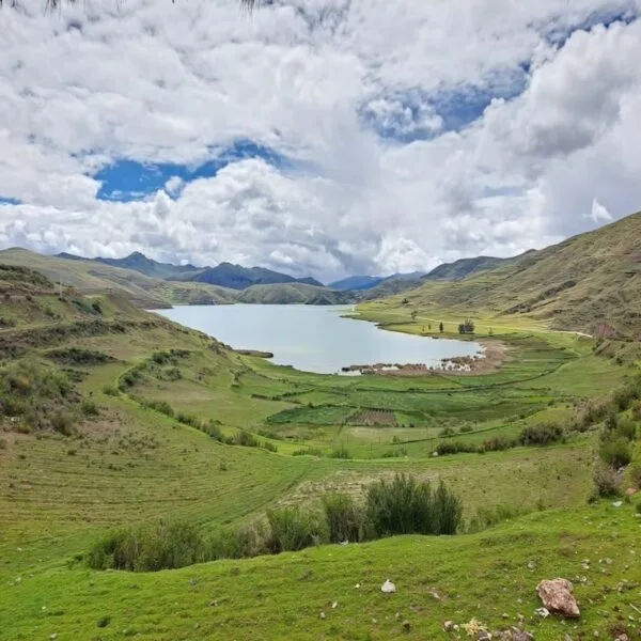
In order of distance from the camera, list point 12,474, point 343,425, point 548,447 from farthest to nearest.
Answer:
point 343,425
point 548,447
point 12,474

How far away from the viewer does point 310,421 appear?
195ft

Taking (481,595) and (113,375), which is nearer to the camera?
(481,595)

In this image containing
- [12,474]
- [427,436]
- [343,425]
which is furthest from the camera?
[343,425]

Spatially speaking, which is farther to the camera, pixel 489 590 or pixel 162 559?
pixel 162 559

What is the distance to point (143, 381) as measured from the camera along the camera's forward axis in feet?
212

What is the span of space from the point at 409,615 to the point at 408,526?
24.2 ft

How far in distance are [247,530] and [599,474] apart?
13.0 m

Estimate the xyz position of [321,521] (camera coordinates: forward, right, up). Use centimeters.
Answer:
(1977, 2, -782)

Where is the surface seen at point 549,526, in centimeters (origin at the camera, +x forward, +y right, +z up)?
(1503, 677, -608)

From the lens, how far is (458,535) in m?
16.0

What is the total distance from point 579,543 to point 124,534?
47.3 feet

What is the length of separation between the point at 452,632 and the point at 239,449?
30662mm

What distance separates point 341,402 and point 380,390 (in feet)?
37.3

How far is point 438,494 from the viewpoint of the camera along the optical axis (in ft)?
62.4

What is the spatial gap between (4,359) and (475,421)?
52061 mm

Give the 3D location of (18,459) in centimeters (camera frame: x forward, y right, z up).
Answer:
(2781, -1650, -762)

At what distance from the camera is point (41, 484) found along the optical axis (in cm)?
2589

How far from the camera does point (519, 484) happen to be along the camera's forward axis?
86.1ft

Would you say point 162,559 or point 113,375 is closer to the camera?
point 162,559

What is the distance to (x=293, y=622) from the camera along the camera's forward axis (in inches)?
450

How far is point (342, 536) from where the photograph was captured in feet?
59.7

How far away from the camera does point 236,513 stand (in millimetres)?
25516
